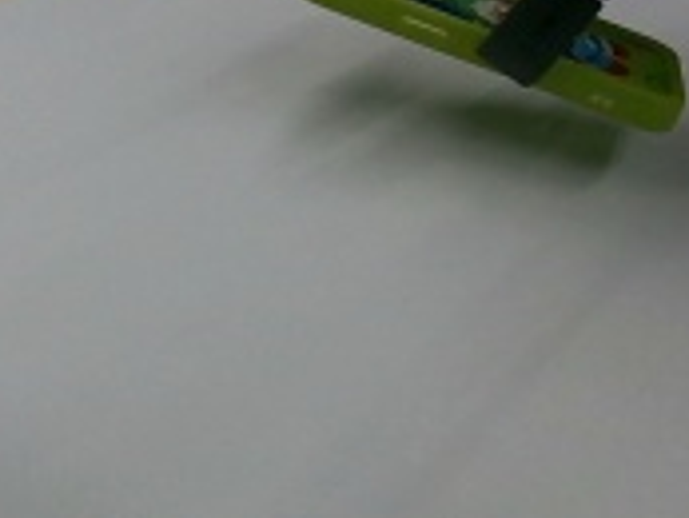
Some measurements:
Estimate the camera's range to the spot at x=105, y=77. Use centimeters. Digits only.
39
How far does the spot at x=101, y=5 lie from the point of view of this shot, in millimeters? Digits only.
449
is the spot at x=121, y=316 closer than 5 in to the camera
No.
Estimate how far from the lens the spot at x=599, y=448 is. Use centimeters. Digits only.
25
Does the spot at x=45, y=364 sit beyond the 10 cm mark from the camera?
Yes.
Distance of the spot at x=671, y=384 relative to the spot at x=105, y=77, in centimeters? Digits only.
27
